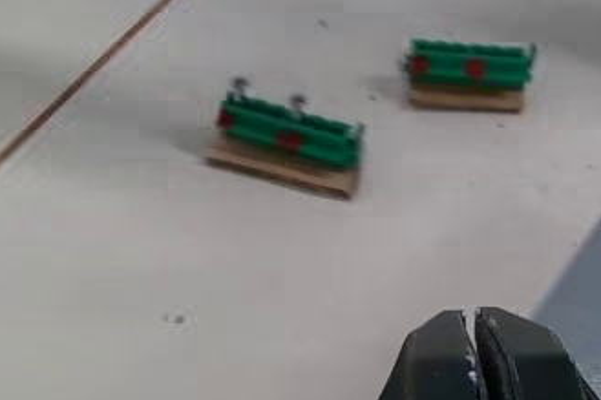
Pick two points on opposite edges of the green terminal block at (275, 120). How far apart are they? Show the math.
True size ≈ 4.8 cm
Edge pixels: (221, 104), (361, 146)
Size in pixels = sqrt((361 - 221)^2 + (146 - 104)^2) = 146 px
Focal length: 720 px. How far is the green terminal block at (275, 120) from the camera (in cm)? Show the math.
Distance = focal length * true size / size in pixels = 720 * 4.8 / 146 = 23.7 cm
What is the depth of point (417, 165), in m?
0.257
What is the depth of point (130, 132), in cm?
25.2
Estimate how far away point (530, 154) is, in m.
0.266
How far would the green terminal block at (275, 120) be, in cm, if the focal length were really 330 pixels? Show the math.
Distance = focal length * true size / size in pixels = 330 * 4.8 / 146 = 10.8 cm
